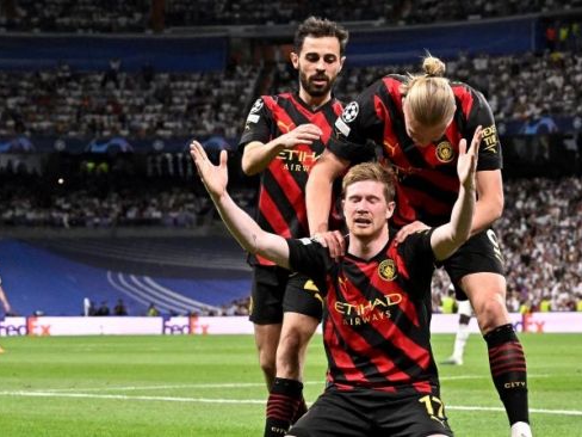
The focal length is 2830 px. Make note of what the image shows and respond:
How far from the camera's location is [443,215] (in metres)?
16.7

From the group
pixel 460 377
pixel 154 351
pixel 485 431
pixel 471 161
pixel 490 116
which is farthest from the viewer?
pixel 154 351

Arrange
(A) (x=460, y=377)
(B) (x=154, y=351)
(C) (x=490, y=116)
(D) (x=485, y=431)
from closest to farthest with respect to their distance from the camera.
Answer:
(C) (x=490, y=116) < (D) (x=485, y=431) < (A) (x=460, y=377) < (B) (x=154, y=351)

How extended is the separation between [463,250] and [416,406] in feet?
9.61

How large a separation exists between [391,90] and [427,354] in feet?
8.08

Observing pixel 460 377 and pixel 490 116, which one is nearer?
pixel 490 116

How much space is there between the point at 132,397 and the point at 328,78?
13949 mm

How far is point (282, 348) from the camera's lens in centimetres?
1731

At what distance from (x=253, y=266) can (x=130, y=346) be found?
49572 mm

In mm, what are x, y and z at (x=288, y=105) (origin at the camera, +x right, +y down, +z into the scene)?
(-20, -744, 18673)

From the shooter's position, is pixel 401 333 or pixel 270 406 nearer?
pixel 401 333

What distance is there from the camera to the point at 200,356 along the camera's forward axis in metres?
55.3

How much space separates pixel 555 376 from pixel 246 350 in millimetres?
23690

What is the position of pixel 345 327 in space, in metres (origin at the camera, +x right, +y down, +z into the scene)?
(0.27, 0.55, 14.29)

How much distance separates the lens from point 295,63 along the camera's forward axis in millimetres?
18316

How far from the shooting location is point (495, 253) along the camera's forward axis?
16.8 metres

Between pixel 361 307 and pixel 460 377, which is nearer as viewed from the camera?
pixel 361 307

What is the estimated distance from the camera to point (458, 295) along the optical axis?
17674 mm

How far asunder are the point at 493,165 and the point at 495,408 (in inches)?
421

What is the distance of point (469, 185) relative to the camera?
13.5 metres

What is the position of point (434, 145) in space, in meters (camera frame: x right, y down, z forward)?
(0.81, -0.41, 16.00)

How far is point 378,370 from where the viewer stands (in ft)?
46.3

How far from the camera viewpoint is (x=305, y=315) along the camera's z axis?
1748 cm
